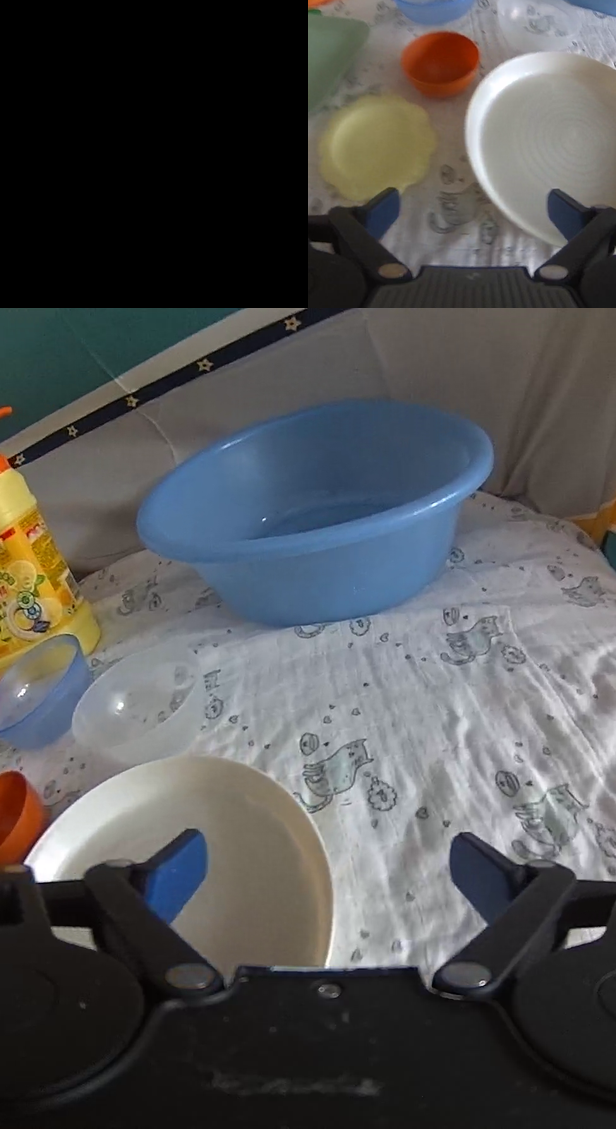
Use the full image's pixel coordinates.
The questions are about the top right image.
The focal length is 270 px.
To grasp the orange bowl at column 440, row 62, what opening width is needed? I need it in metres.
Roughly 0.065 m.
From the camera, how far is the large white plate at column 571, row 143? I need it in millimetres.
The camera is 223 mm from the large white plate at column 571, row 143.
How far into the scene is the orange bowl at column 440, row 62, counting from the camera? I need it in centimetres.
About 24.8 cm.
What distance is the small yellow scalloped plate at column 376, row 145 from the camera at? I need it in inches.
Looks like 8.3 in.
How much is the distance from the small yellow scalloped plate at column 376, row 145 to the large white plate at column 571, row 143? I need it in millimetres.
I'd say 162 mm.
